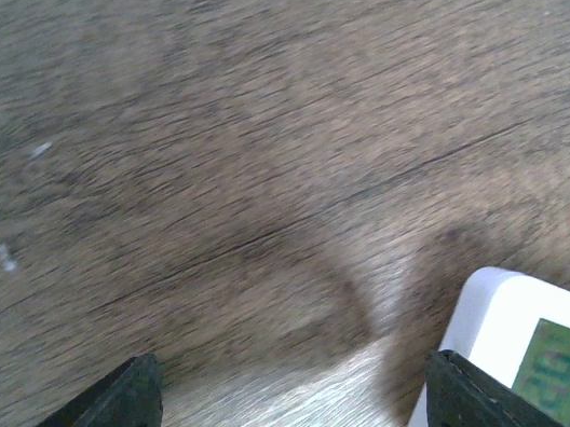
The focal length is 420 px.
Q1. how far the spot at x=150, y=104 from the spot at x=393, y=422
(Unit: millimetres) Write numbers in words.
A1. One hundred one millimetres.

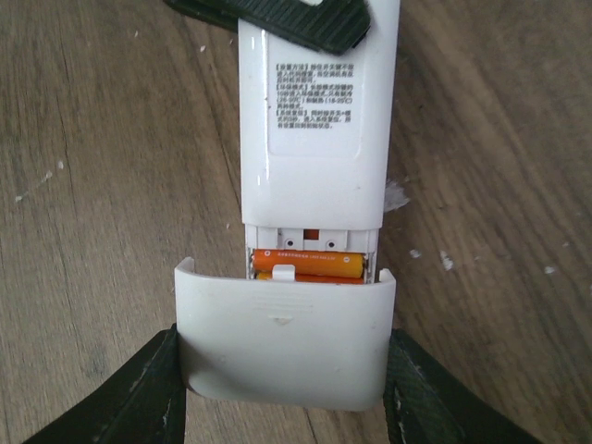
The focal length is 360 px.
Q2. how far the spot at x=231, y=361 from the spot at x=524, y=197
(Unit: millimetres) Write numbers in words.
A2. One hundred eighty-one millimetres.

